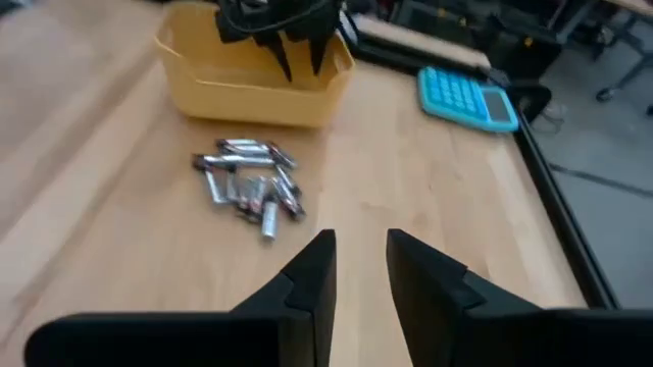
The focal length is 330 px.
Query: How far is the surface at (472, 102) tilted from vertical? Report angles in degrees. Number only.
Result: 89
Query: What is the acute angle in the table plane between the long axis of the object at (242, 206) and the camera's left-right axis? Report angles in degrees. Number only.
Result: 89
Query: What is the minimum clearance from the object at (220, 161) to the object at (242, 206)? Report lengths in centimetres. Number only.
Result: 1.7
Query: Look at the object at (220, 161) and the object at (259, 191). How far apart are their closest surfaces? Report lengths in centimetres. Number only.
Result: 1.6
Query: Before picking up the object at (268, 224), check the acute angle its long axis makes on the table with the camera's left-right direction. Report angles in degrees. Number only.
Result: 88
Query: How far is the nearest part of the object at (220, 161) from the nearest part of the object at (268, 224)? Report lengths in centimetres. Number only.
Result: 3.8
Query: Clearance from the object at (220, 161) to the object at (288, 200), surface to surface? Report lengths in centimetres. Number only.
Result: 1.7
